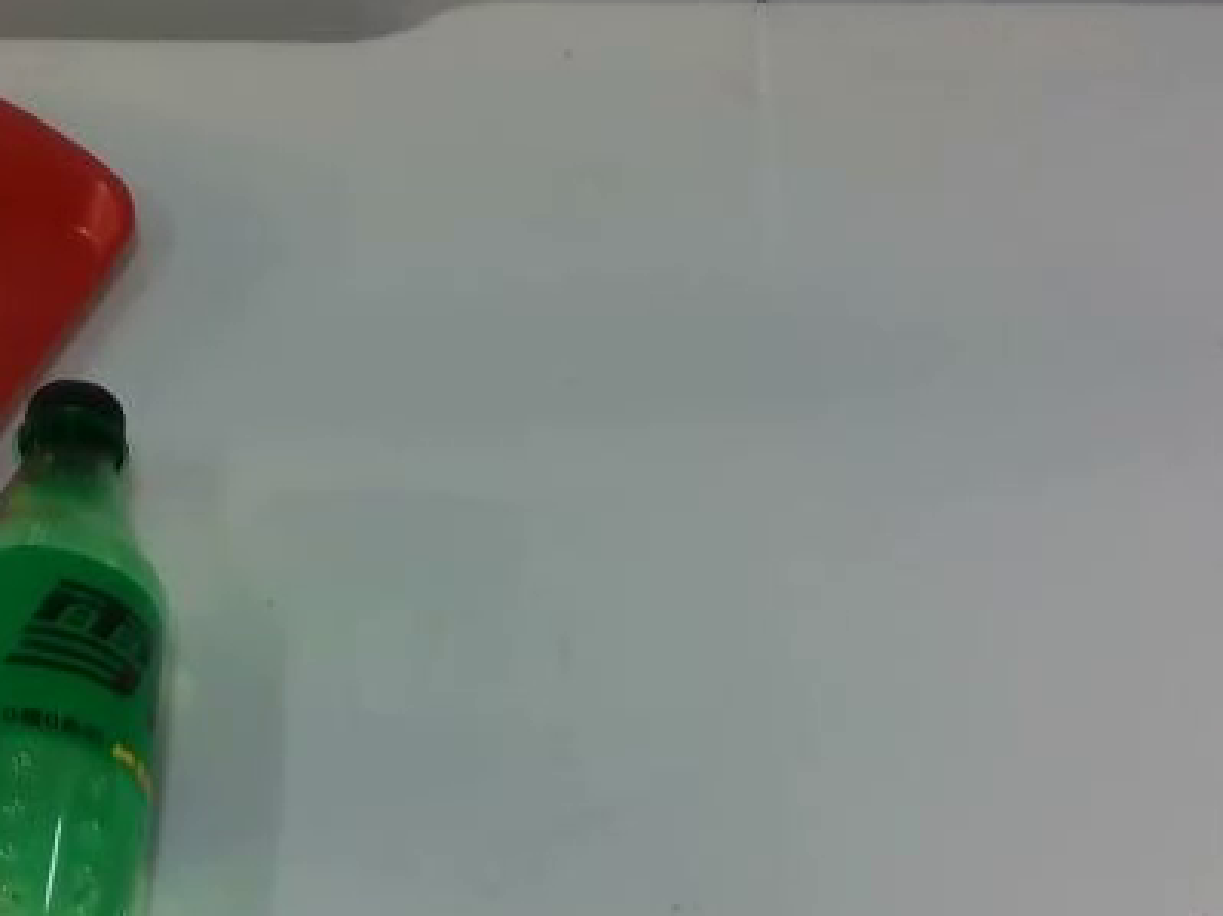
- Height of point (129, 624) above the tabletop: 0.046 m
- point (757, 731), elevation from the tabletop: 0.000 m
